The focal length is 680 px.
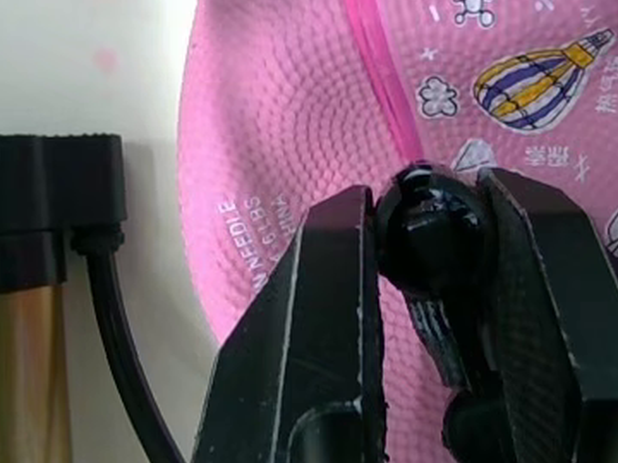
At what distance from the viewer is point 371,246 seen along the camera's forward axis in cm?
8.5

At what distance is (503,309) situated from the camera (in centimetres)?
8.6

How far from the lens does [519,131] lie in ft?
0.37

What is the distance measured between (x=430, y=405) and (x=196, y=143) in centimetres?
5.9

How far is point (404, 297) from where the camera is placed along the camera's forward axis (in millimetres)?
100

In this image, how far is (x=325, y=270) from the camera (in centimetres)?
7.6

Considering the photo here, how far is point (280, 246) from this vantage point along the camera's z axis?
117 mm

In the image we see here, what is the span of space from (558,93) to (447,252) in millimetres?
40

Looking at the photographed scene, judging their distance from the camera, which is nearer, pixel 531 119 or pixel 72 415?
pixel 531 119

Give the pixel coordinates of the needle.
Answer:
[433, 239]

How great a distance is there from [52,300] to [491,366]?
0.12 metres

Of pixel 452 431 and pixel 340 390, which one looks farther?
pixel 452 431

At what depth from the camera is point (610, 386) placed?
0.197ft

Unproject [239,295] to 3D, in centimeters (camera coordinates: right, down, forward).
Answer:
(-1.2, 1.1, 11.8)

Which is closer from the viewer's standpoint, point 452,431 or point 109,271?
point 452,431

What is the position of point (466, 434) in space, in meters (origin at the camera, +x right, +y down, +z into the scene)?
(0.022, 0.028, 0.094)

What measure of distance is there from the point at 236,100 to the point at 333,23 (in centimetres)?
2.1

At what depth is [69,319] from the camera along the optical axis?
19.1cm
